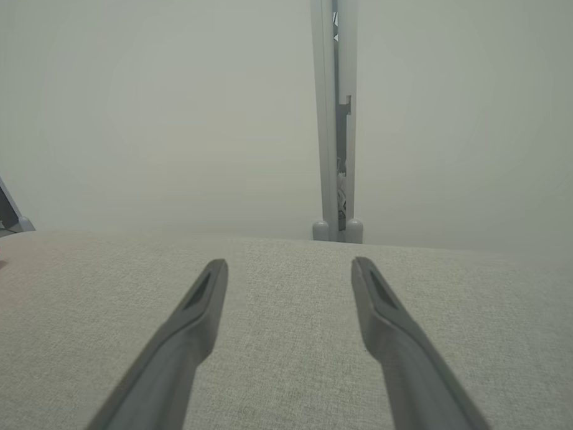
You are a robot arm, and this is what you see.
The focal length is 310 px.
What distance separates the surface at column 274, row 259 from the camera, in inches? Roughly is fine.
About 14 in.
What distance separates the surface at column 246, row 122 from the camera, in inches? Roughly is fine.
About 26 in.
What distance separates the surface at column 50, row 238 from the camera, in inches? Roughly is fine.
About 20 in.
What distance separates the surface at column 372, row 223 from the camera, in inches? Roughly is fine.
About 27 in.
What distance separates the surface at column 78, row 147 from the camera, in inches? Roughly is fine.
About 31 in.
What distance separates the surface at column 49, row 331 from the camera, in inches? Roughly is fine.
About 11 in.
